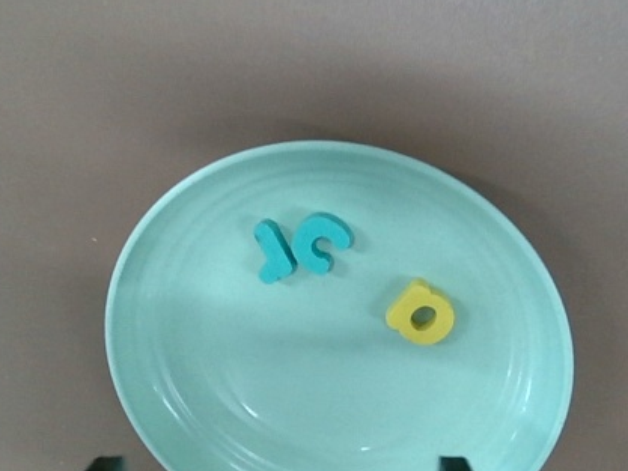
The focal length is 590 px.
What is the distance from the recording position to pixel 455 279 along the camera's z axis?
0.242 meters

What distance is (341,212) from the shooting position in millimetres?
241

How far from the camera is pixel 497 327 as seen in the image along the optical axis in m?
0.244

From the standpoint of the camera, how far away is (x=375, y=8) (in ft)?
0.713

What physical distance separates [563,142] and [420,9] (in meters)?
0.073

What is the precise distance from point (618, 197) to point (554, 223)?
25 millimetres

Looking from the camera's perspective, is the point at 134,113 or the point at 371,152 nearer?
the point at 371,152

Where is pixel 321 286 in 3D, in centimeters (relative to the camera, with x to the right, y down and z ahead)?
(0.3, 2.2, 25.5)

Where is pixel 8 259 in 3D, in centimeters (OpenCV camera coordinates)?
(-14.9, 1.2, 28.4)

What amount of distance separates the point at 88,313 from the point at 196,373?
62 mm

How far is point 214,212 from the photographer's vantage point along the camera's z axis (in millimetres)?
245

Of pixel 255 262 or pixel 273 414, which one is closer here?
pixel 255 262

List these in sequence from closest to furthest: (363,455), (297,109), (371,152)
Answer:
(371,152)
(297,109)
(363,455)

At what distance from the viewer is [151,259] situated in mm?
251

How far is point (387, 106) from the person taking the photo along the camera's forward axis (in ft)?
0.750

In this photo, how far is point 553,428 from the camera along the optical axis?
0.764 feet

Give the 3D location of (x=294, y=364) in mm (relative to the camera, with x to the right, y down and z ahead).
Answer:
(-9, 60, 271)

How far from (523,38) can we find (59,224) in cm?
21.4

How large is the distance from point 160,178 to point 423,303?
4.94 inches

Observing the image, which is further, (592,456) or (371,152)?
(592,456)

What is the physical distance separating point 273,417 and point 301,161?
131 millimetres

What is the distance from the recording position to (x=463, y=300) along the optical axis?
0.802 feet

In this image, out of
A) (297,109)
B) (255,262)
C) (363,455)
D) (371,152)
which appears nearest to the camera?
(371,152)
